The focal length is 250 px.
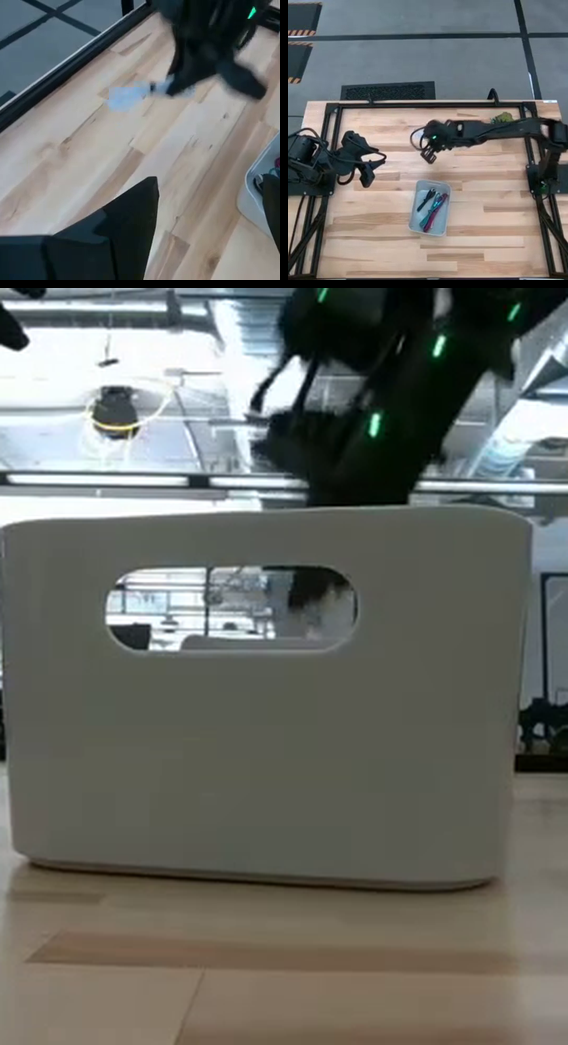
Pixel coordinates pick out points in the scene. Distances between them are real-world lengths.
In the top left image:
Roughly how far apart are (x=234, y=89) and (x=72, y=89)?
1.183 ft

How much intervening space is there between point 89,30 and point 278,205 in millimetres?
2124

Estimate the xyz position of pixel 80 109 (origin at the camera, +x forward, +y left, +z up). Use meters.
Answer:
(0.483, 0.105, 0.055)

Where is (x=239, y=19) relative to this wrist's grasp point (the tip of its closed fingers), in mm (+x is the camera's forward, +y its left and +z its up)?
(122, -64, 136)

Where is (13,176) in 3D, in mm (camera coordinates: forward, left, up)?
(419, 188, -56)

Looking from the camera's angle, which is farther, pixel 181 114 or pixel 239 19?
pixel 181 114

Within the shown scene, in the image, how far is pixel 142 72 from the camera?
52.9cm

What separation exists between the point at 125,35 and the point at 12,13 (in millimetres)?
1933

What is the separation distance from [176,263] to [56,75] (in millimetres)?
396

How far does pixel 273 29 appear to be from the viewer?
592 mm

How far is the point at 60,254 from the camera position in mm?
41

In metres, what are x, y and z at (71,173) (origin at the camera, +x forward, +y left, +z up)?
(0.416, 0.104, -0.052)

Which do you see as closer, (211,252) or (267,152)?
(211,252)

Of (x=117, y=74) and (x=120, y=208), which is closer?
(x=120, y=208)

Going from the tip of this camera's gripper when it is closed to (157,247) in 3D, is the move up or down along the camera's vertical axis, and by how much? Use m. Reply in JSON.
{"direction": "down", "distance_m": 0.128}

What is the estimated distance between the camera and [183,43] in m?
0.278

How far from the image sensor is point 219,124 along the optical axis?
0.449m

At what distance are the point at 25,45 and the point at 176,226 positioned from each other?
1941 mm

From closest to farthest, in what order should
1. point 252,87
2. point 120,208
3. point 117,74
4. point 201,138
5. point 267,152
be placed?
1. point 120,208
2. point 252,87
3. point 267,152
4. point 201,138
5. point 117,74

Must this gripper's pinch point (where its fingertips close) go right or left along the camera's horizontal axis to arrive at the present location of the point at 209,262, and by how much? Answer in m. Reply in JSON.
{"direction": "right", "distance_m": 0.064}

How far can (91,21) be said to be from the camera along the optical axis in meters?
2.047

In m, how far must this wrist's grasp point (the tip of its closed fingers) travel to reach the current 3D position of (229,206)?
0.293

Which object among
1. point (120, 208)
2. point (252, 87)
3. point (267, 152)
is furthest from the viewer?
point (267, 152)

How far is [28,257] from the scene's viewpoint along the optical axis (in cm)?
3.9

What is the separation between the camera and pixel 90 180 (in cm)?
40.8

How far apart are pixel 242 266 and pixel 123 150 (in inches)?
9.90

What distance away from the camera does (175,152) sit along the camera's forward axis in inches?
16.67
